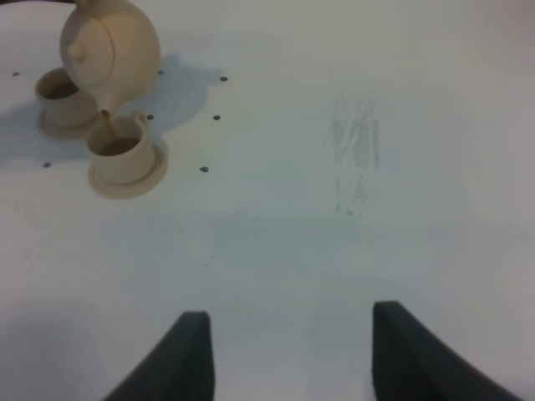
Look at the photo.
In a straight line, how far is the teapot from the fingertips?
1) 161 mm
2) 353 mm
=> 2
